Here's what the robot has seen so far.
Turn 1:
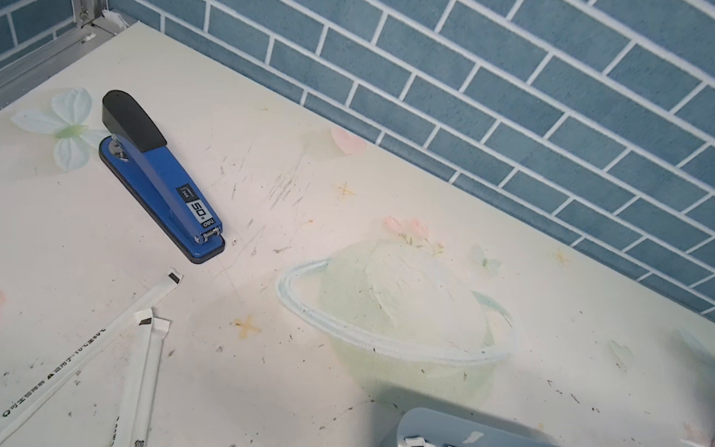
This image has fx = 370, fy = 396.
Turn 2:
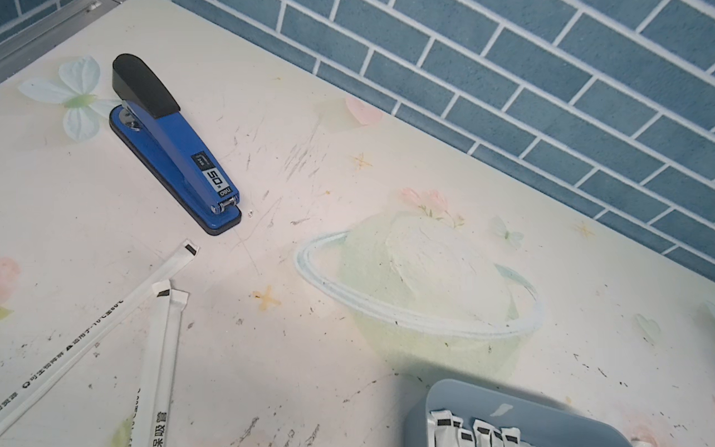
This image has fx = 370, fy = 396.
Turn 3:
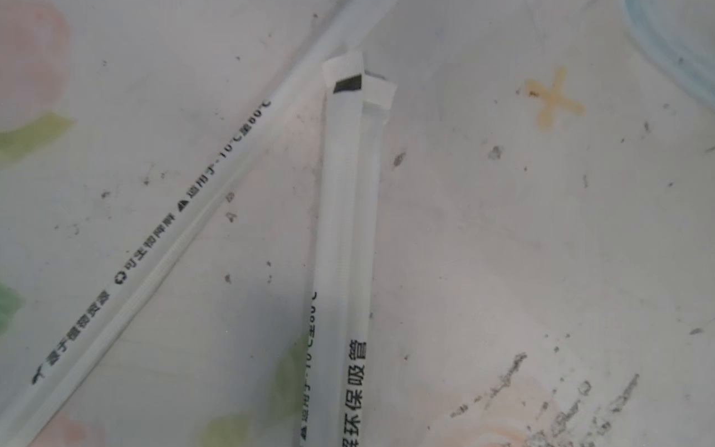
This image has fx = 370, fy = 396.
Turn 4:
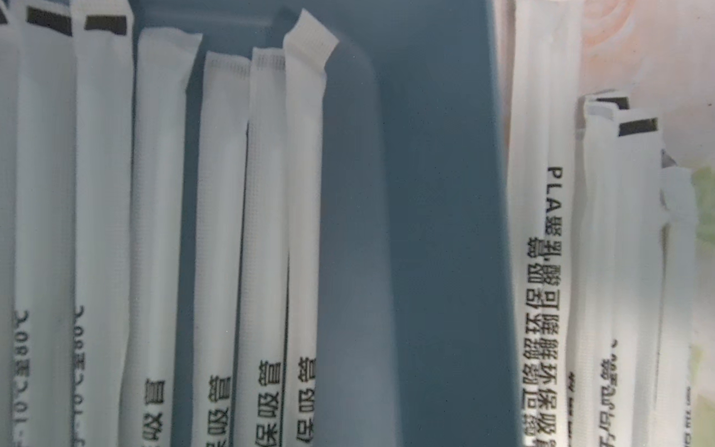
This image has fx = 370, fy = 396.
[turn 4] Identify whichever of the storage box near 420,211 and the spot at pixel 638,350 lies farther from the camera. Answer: spot at pixel 638,350
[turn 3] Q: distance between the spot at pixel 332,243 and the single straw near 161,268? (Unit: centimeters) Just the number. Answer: 5.8
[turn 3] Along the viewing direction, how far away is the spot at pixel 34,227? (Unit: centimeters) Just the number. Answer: 10.9
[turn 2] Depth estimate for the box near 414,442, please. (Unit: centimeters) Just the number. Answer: 25.3
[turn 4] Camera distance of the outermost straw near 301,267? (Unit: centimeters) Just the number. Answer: 9.6
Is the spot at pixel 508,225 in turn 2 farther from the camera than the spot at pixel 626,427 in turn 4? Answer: yes
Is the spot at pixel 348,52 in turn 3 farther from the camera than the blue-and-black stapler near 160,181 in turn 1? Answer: no
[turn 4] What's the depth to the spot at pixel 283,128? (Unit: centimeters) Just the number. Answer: 10.1
